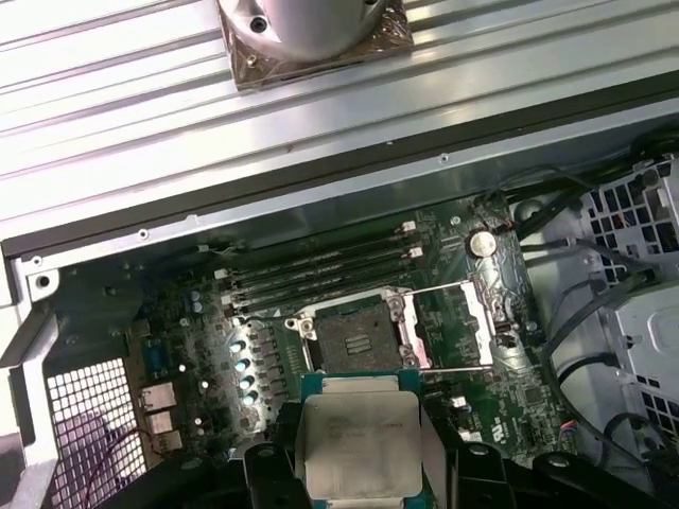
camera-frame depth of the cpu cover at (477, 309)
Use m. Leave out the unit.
0.322
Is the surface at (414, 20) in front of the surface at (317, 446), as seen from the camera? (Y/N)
N
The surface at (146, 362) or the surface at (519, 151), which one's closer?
surface at (519, 151)
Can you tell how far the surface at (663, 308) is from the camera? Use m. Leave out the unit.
0.245
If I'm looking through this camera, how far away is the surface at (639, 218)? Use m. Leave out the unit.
0.283
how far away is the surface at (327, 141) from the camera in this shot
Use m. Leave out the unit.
0.368
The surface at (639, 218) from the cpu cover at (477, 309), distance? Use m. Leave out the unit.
0.124
